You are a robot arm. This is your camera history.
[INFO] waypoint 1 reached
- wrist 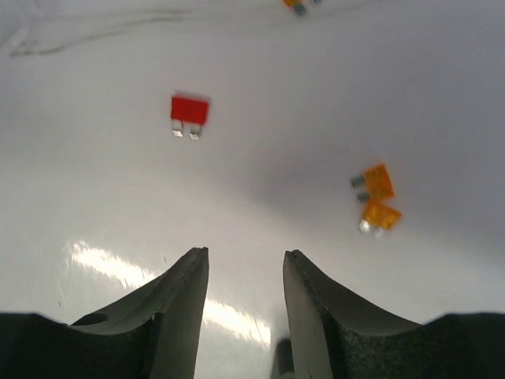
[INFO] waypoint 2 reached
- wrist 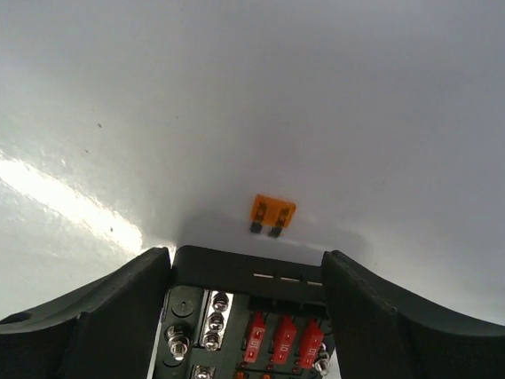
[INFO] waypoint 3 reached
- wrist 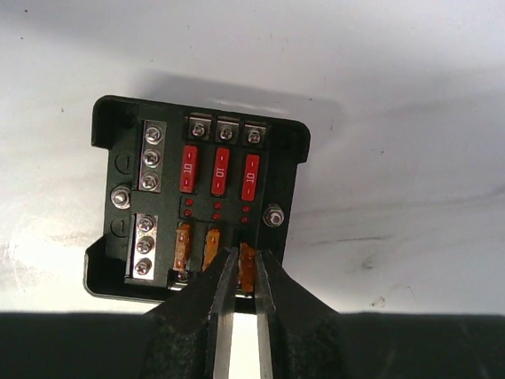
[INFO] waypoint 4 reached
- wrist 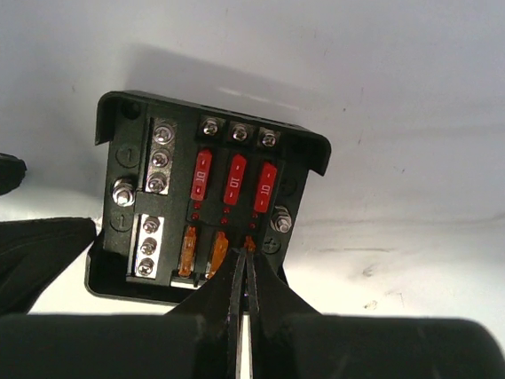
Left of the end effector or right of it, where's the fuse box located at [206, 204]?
left
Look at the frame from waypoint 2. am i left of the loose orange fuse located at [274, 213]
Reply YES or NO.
YES
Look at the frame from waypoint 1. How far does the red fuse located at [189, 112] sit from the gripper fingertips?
around 81 millimetres
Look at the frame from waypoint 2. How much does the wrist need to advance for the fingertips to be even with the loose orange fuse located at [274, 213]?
around 20 millimetres
